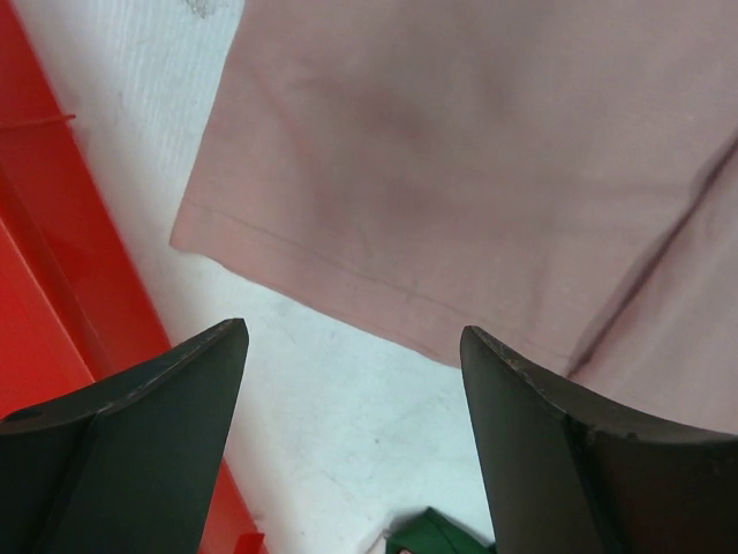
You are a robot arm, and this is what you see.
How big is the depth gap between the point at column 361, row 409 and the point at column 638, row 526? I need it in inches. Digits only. 8.7
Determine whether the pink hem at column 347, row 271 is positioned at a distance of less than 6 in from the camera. No
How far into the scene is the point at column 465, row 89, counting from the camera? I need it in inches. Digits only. 7.6
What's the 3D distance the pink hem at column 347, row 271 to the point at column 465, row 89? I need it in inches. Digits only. 4.1
